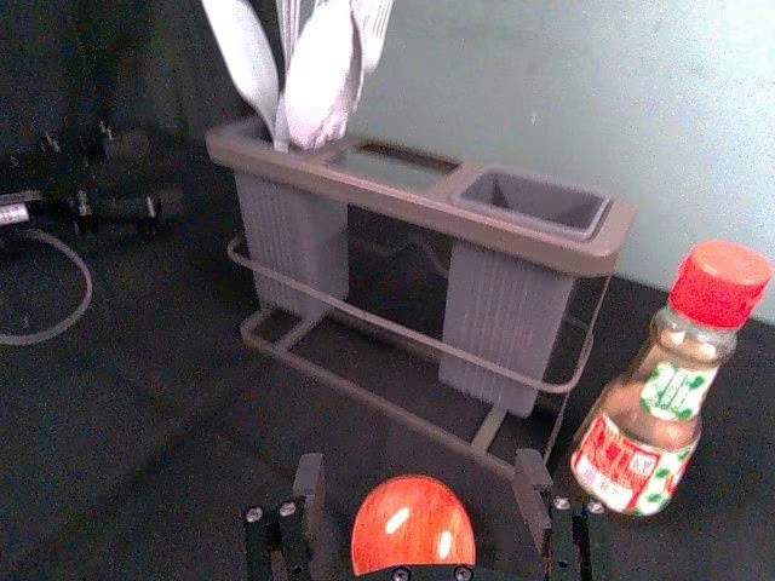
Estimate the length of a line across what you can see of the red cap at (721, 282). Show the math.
Physical size ≈ 3.7 cm
Endpoints: (703, 324), (738, 245)
Size in pixels = √((738 − 703)² + (324 − 245)²) = 86 px
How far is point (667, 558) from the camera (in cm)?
25.5
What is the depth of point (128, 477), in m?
0.286
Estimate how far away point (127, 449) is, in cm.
30.1
